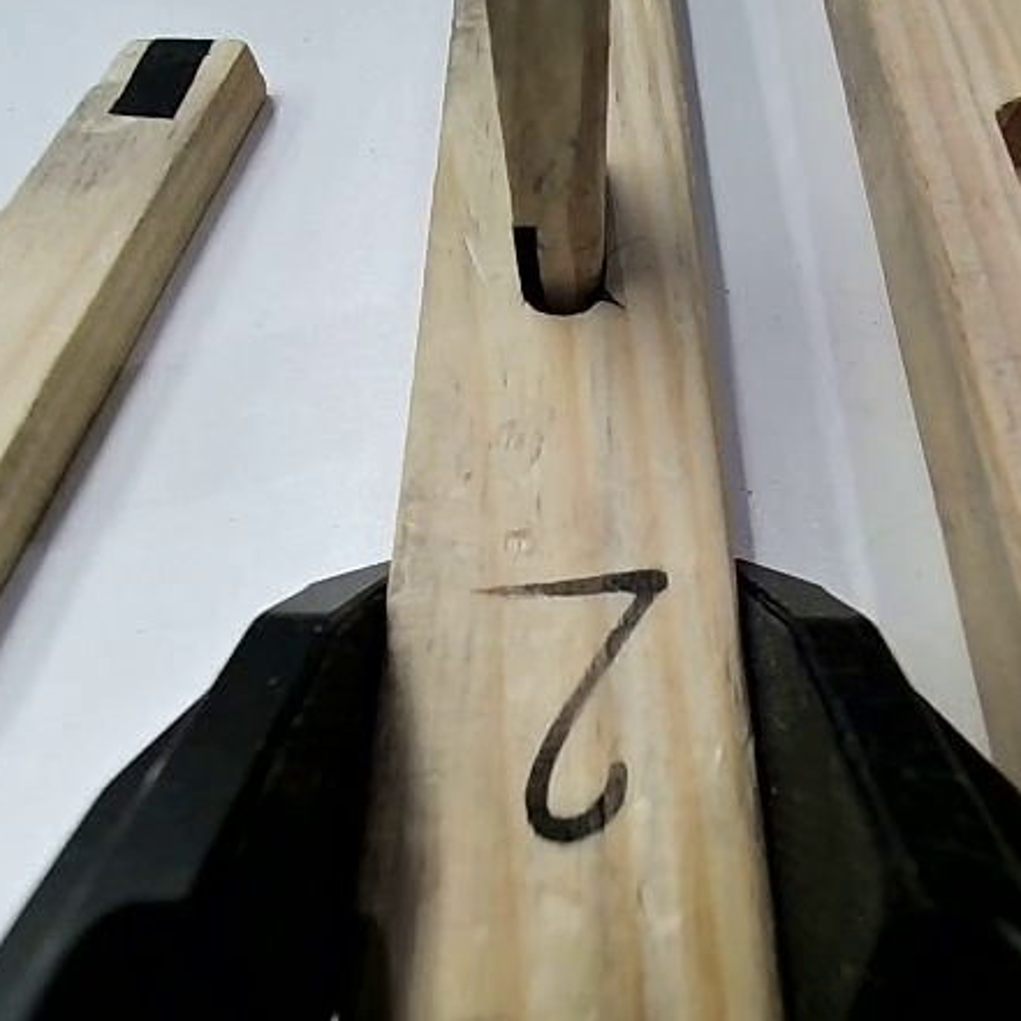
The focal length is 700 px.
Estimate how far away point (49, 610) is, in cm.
10.8
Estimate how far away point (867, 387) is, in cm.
12.2
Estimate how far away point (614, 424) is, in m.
0.09
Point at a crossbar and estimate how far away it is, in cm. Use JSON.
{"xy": [547, 79], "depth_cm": 6.8}
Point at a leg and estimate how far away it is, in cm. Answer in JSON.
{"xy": [582, 498], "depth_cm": 8.7}
